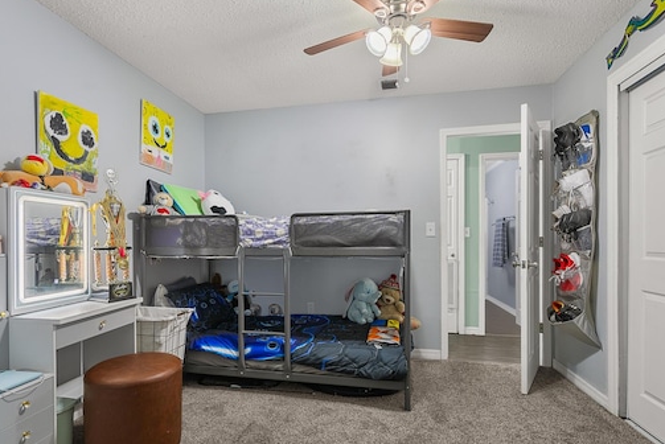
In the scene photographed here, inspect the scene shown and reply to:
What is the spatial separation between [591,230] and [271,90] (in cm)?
269

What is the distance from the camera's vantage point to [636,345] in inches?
86.1

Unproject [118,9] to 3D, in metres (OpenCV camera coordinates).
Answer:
(-1.24, -1.21, 2.12)

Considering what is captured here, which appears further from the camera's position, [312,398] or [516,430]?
[312,398]

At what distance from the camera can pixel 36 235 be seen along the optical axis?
1.81 metres

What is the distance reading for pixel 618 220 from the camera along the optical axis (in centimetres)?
234

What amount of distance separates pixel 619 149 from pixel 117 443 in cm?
316

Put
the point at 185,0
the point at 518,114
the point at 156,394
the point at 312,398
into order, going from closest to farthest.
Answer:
the point at 156,394
the point at 185,0
the point at 312,398
the point at 518,114

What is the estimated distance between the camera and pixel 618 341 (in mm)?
2304

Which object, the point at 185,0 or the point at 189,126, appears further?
the point at 189,126

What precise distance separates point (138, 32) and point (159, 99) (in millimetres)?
812

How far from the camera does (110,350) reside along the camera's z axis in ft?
7.29

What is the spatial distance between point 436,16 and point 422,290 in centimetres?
216

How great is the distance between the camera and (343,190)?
3.61 metres

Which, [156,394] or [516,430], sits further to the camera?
[516,430]

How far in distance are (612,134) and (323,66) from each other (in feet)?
6.43

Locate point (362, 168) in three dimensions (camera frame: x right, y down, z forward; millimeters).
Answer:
(279, -501, 3585)

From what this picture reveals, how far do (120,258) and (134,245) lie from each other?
0.36m

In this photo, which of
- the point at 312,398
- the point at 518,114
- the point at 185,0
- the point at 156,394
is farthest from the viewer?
the point at 518,114

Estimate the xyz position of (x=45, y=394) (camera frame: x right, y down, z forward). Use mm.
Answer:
(-1267, 762, 1513)

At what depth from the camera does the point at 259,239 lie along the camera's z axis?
2.65 m

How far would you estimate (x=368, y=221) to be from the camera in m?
2.50

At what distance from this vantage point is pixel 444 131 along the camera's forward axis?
345 centimetres
